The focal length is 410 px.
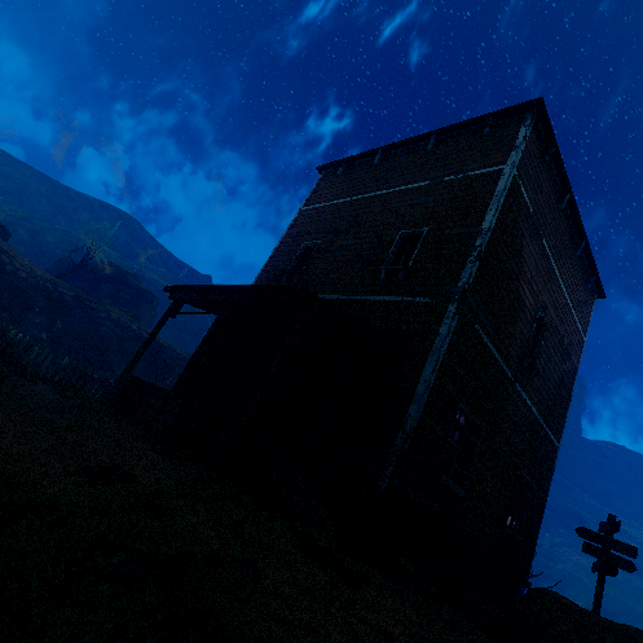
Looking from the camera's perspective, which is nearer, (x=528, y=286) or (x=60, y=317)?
(x=528, y=286)

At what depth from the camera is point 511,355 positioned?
33.4 feet

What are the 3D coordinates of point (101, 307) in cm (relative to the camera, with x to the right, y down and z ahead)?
(-1537, -103, 2978)

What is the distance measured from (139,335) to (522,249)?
27.0m

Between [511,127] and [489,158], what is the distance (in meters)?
1.13

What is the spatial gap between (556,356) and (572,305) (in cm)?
200

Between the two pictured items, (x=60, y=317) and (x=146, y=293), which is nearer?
(x=60, y=317)

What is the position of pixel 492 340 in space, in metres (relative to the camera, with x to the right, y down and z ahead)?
(3.99, 0.44, 9.47)

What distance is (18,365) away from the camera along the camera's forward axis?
1285 centimetres

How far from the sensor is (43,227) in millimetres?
63631

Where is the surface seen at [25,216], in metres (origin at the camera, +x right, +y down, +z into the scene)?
(-45.01, -16.07, 64.76)

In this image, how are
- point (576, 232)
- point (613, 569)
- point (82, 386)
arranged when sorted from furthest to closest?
point (82, 386) → point (576, 232) → point (613, 569)

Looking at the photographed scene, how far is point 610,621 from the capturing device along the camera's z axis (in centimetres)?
532

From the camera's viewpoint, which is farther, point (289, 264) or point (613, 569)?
point (289, 264)

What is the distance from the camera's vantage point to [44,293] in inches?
1088

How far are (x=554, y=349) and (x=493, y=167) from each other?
19.3 feet

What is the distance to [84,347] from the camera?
2563 centimetres

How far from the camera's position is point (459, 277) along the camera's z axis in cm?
868

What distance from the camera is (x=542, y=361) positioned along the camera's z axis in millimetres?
11683

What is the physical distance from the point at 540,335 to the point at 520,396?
2027mm

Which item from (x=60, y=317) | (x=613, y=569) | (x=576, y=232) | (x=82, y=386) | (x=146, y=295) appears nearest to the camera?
(x=613, y=569)

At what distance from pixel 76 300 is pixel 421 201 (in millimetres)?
26367

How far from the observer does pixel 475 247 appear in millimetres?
8848
